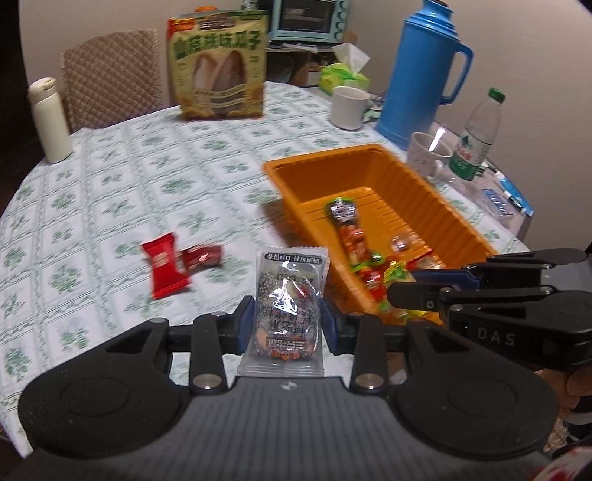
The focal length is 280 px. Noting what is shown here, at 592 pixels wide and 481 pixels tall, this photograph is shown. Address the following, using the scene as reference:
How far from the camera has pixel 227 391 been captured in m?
0.059

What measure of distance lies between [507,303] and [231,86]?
57.5 centimetres

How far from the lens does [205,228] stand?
1.133 ft

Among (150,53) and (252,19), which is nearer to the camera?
(252,19)

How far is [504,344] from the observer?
88 mm

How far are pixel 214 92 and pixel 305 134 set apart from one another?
0.698ft

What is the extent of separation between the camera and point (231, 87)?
1.635 feet

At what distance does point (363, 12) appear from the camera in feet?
3.401

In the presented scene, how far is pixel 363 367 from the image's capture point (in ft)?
0.221

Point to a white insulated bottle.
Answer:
(49, 122)

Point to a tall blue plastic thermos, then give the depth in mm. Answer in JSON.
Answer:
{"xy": [422, 74], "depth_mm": 448}

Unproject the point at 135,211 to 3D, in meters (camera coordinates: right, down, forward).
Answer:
(-0.229, -0.041, 0.348)

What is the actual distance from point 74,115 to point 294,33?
1068mm

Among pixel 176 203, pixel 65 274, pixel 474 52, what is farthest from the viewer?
pixel 474 52

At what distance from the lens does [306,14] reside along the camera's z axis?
1.050m

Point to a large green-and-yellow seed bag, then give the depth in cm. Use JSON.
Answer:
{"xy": [218, 66], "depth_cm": 45.5}

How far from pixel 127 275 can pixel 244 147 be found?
31.5 centimetres

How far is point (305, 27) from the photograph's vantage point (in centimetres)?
108.7

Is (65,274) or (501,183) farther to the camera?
(501,183)

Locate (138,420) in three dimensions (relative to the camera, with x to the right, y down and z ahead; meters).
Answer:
(-0.032, 0.038, 0.042)
